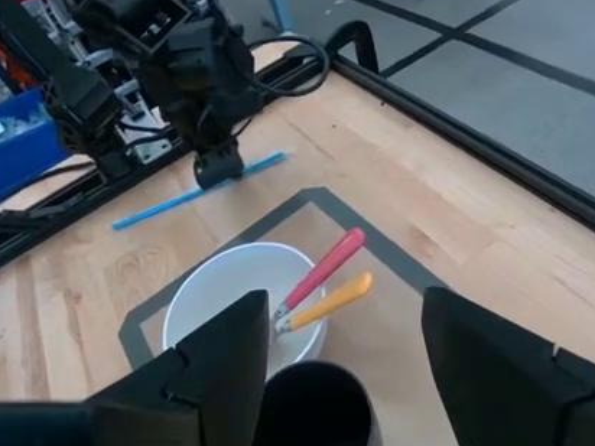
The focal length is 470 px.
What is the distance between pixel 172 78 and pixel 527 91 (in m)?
1.770

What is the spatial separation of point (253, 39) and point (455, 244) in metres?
2.553

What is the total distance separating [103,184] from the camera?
0.708m

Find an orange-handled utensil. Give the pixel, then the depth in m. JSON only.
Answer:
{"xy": [335, 300], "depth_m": 0.353}

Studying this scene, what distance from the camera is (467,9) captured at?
2.362 metres

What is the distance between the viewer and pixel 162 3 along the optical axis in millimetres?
448

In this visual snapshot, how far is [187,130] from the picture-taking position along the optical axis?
527 mm

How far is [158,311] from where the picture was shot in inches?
20.85

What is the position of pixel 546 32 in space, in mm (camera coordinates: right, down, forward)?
(1101, -843, 2058)

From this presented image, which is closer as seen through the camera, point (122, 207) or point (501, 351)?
point (501, 351)

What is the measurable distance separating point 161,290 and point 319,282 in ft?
0.783

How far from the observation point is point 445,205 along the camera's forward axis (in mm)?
505

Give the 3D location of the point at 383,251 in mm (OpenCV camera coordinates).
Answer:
(90, 30, 490)

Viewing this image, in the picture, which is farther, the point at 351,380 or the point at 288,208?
the point at 288,208

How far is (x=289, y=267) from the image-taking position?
0.442 meters

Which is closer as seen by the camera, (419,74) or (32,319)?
(32,319)

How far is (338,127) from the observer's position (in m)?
0.650

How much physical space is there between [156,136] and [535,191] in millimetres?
530
